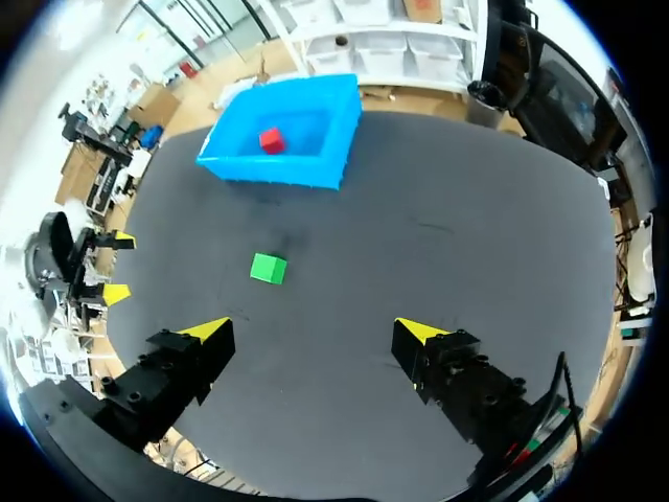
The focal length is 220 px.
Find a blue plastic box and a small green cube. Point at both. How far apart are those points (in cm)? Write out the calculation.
Blue plastic box: pixel (315, 110), depth ≈ 32.7 cm
Small green cube: pixel (268, 269), depth ≈ 24.5 cm
Offset in the image plane ≈ 26.1 cm
Depth offset = 32.7 − 24.5 = 8.2 cm
Total distance = √(offset in the image plane² + depth offset²) = √(26.1² + 8.2²) = 27.4 cm
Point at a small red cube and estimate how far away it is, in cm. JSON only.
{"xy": [273, 143], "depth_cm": 30.0}
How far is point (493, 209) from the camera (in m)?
0.204
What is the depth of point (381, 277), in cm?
23.1
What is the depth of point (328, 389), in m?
0.214
